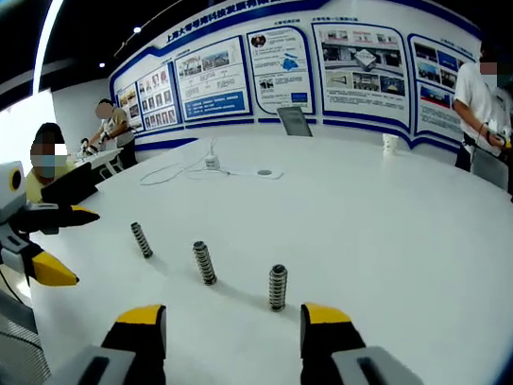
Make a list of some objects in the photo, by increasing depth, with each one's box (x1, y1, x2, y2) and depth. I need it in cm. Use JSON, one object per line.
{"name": "metal spring", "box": [269, 264, 287, 311], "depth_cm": 15.6}
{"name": "metal spring", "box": [193, 241, 217, 285], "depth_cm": 19.9}
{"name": "metal spring", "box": [131, 222, 153, 258], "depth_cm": 27.2}
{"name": "black laptop", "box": [42, 163, 98, 205], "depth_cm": 55.0}
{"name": "white charger", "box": [205, 153, 220, 170], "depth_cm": 56.9}
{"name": "white paper cup", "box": [383, 133, 399, 154], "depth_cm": 57.3}
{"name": "gray laptop", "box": [277, 107, 313, 137], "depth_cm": 126.9}

